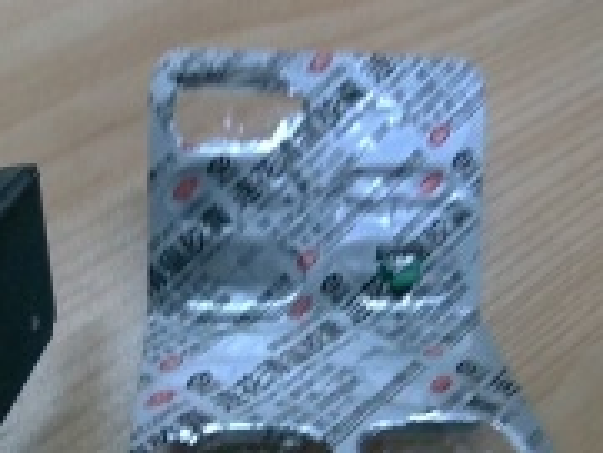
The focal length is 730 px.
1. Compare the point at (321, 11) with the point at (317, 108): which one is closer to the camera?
The point at (317, 108)
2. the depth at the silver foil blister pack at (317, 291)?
12.3 centimeters
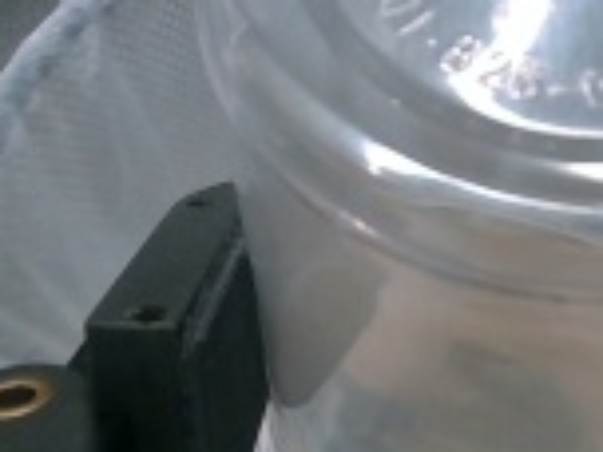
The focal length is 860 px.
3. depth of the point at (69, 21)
23.2 centimeters
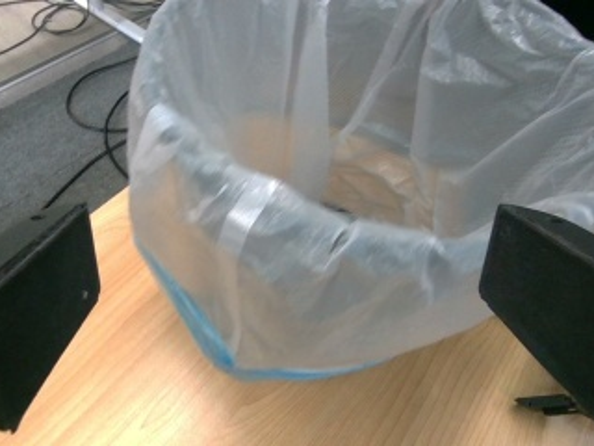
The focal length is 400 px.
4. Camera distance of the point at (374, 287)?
14.0 centimeters
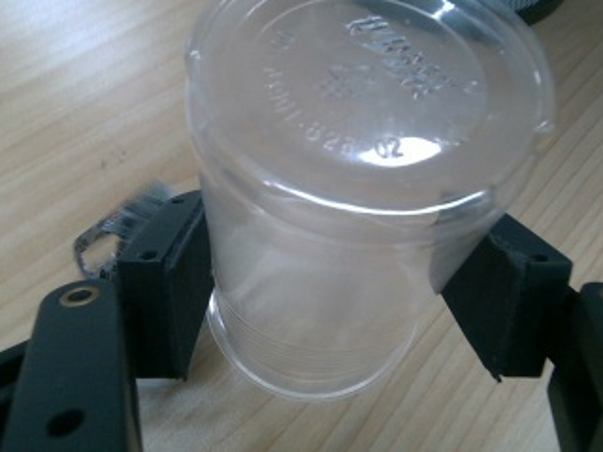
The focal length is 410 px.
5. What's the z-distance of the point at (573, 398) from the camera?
6.9 centimeters
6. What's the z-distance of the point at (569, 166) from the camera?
21.7 centimeters
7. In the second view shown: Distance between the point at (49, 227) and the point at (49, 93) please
3.4 centimeters
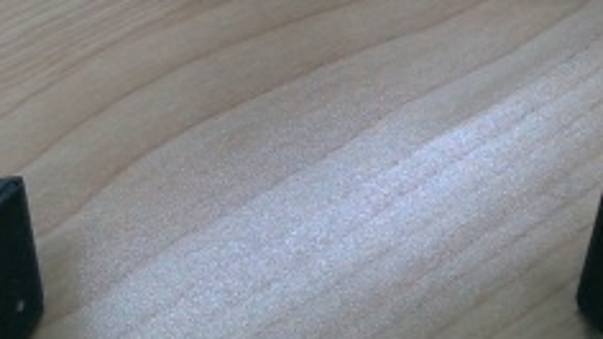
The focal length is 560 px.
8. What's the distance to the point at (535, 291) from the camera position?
10.0 centimeters
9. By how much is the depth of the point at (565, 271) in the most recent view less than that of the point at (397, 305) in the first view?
2.3 centimeters
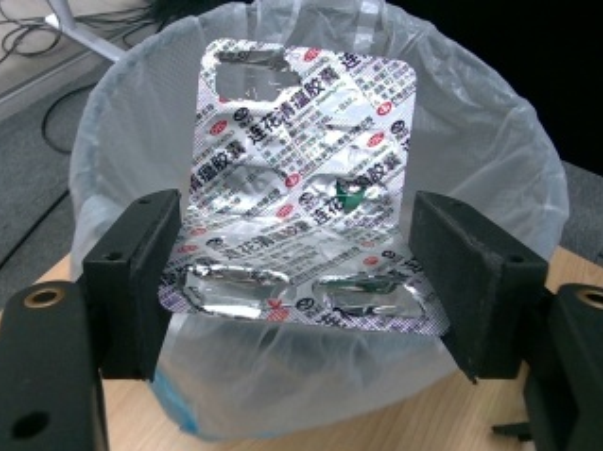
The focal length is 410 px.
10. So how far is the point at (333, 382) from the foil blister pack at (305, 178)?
7.3 centimeters
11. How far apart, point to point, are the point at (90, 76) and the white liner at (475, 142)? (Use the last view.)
175.8 centimeters
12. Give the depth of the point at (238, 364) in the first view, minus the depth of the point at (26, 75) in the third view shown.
-139.2 centimeters
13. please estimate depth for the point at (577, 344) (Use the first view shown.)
13.3 centimeters
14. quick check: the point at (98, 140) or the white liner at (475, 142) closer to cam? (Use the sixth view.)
The point at (98, 140)
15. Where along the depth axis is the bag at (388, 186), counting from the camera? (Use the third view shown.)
37.9 centimeters
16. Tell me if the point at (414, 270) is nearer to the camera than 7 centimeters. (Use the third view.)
No
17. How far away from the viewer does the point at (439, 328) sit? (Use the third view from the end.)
17.3 centimeters
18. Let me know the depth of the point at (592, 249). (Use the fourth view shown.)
19.5 centimeters
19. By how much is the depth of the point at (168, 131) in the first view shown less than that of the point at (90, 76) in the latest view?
149.3 centimeters
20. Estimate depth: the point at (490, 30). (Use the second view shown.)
7.0 centimeters
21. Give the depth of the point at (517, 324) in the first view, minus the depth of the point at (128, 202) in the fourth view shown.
-5.9 centimeters
